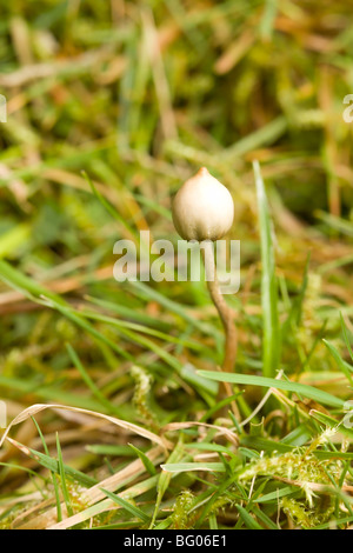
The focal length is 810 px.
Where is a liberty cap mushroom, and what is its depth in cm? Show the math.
Location: (210, 226)
Edge pixels: (198, 172), (238, 417)
Size in pixels = √((238 - 198)² + (417 - 172)²) = 248 px
Physical size ≈ 4.0 cm
Depth = focal length × physical size / size in pixels = 810 × 4.0 / 248 = 13.1 cm
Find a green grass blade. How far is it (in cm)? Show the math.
Location: (267, 284)
Edge pixels: (255, 161), (272, 375)
Size in pixels = √((272 - 255)² + (375 - 161)²) = 215 px
Physical size ≈ 4.2 cm
Depth = focal length × physical size / size in pixels = 810 × 4.2 / 215 = 15.8 cm
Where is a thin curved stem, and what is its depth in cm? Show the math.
Location: (221, 312)
Edge pixels: (207, 240), (237, 413)
Size in pixels = √((237 - 207)² + (413 - 240)²) = 176 px
Physical size ≈ 3.2 cm
Depth = focal length × physical size / size in pixels = 810 × 3.2 / 176 = 14.7 cm
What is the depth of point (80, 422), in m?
0.176
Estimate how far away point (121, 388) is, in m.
0.184
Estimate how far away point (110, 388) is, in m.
0.178
